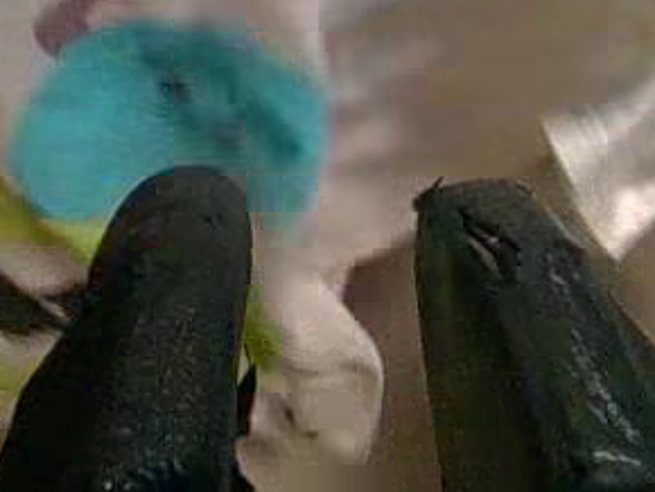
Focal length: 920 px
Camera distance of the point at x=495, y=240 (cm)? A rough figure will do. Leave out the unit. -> 8
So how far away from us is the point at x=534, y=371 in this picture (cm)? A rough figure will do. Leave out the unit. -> 7
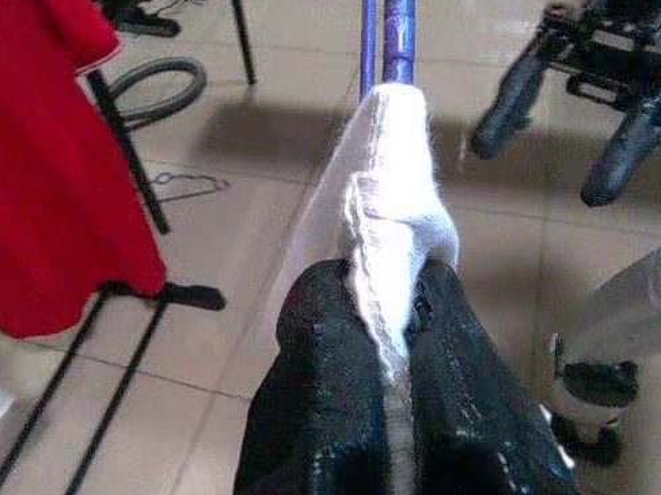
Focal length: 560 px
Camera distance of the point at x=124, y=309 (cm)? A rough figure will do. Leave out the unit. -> 114
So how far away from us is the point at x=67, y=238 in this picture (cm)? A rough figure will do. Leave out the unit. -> 88
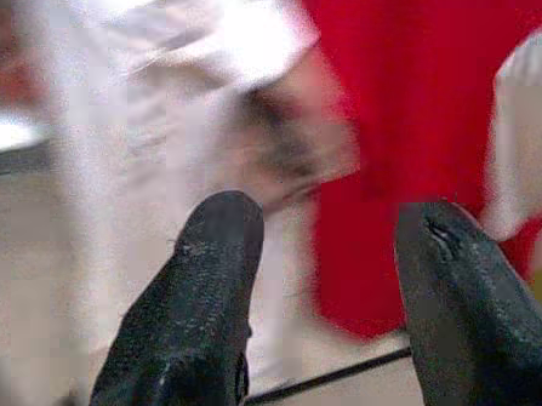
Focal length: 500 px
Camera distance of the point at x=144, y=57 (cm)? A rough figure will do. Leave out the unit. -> 40
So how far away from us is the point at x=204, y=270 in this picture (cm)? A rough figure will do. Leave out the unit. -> 7
